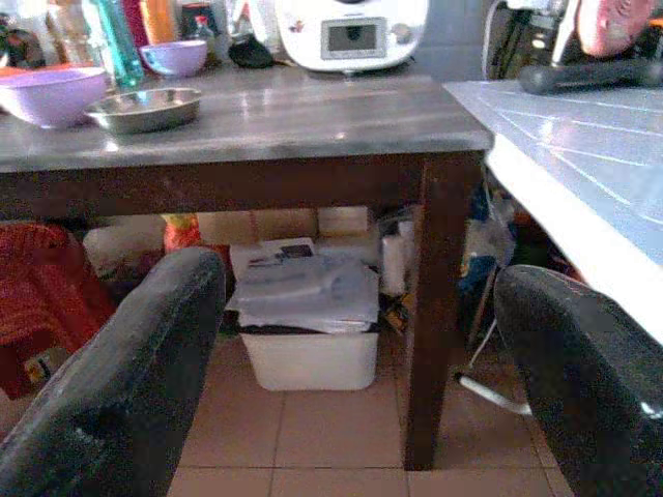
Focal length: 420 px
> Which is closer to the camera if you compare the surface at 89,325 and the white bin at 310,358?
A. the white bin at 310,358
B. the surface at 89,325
B
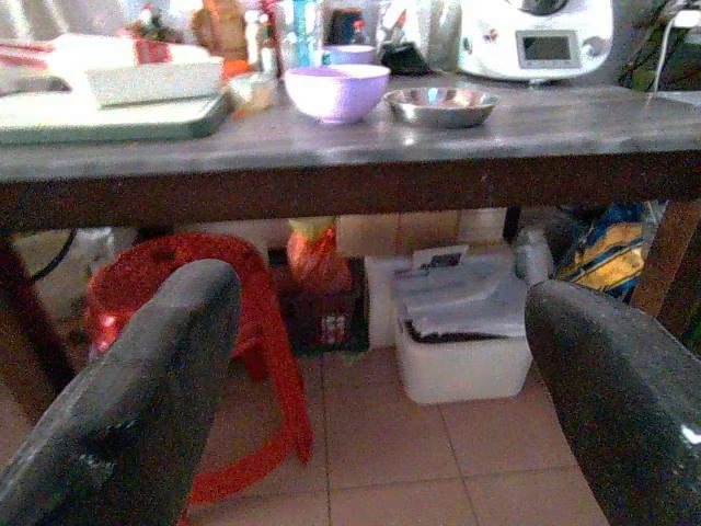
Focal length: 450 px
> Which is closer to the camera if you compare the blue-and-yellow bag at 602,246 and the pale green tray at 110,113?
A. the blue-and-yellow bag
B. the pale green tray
B
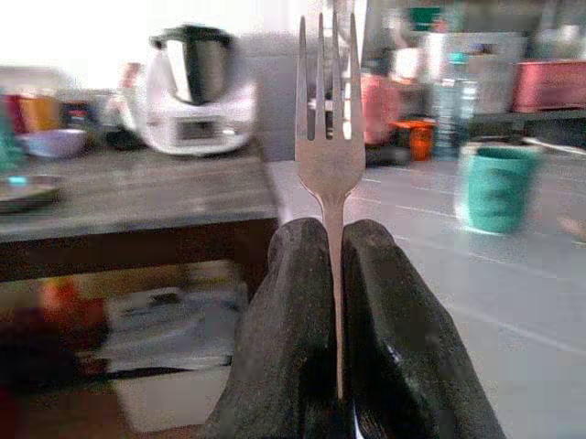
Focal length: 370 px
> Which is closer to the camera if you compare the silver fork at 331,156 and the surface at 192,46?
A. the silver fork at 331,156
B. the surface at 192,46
A
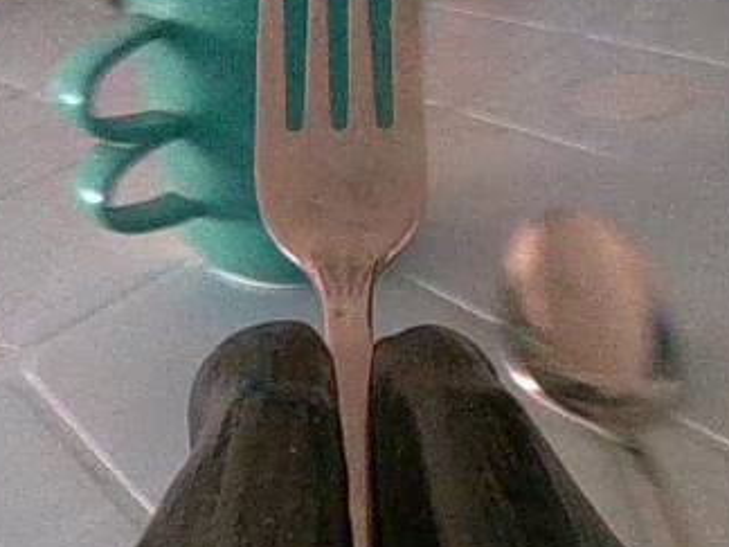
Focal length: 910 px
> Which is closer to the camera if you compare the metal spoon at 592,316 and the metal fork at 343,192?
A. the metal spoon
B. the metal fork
B
